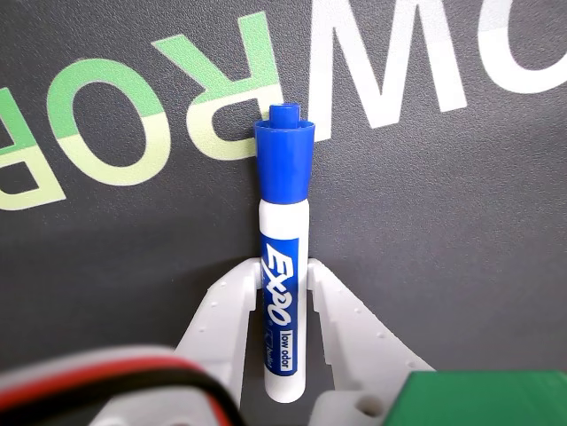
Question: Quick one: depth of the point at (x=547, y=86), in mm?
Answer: about 93mm

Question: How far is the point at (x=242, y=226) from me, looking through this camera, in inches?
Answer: about 4.5in

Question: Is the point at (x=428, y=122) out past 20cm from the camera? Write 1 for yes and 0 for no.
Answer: 0

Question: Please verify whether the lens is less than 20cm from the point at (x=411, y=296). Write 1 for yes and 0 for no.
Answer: 1

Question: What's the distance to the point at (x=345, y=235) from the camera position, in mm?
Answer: about 117mm

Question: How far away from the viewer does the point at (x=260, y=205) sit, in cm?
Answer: about 10.5cm

